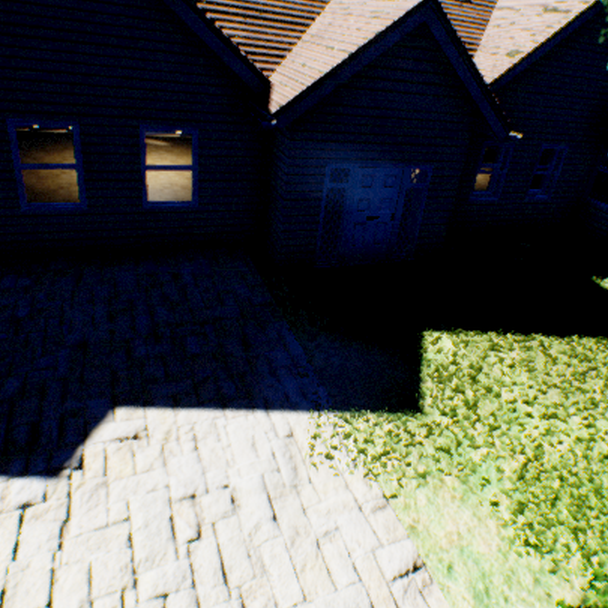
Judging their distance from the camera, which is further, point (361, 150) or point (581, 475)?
point (361, 150)

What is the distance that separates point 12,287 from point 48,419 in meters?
3.41

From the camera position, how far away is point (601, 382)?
7.64 metres

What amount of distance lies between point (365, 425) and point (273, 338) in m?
2.27

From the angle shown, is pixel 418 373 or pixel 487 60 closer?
pixel 418 373

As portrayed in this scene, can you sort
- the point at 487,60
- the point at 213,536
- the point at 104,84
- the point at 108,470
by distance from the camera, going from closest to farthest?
the point at 213,536
the point at 108,470
the point at 104,84
the point at 487,60

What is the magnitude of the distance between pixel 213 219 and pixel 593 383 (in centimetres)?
775

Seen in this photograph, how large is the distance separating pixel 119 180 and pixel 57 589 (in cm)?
673

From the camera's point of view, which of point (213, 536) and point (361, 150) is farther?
point (361, 150)

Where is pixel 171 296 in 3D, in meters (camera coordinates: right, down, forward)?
(-2.30, -0.18, 8.76)

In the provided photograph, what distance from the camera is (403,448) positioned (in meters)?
6.24

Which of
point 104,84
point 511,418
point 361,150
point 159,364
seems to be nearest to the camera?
point 511,418

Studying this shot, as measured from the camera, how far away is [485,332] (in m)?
8.71

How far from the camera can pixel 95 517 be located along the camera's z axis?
5.18 m

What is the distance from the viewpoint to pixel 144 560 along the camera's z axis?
485 centimetres

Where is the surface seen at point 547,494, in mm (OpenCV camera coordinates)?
(2920, 2250, 5721)

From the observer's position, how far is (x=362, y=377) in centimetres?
724

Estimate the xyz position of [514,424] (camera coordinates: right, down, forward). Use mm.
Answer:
(2978, 1664, 6698)

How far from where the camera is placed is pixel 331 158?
907cm

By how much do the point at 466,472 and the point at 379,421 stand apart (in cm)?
124

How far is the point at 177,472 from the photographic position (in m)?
5.69

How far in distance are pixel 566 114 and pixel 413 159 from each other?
18.3 ft

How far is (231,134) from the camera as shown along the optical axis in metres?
9.35
